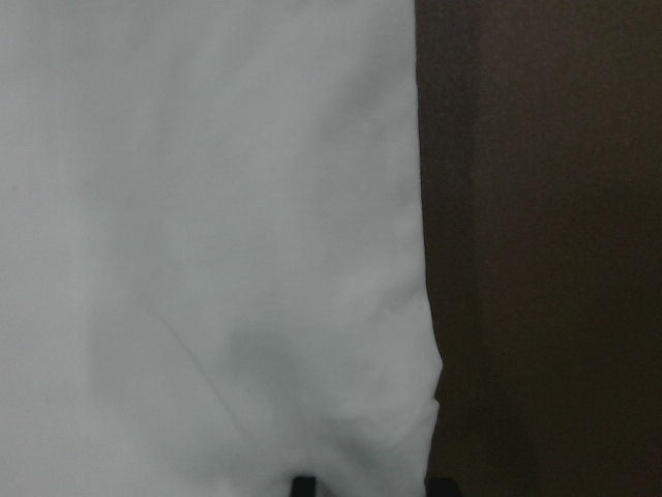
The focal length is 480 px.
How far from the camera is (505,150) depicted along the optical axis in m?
0.160

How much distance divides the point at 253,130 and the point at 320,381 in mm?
87

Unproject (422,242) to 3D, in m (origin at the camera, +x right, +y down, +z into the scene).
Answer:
(0.030, -0.001, 0.161)

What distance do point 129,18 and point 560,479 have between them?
0.709 ft

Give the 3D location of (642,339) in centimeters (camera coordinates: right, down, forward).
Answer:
(10.3, 3.1, 15.8)

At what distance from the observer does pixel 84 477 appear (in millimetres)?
170

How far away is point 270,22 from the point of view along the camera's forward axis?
159 mm

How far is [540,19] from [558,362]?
11.4cm

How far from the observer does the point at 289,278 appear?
0.528 feet

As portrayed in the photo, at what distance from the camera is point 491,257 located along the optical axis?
161mm

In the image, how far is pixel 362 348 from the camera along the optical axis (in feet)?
0.521

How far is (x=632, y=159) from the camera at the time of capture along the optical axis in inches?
6.17

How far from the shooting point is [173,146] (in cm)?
16.6

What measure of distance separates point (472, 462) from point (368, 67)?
13.8 cm

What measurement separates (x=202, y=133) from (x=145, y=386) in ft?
0.301

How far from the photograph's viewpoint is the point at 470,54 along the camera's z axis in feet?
0.525

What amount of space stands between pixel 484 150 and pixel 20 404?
0.615ft

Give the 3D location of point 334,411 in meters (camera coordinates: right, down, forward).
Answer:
(0.001, 0.055, 0.160)
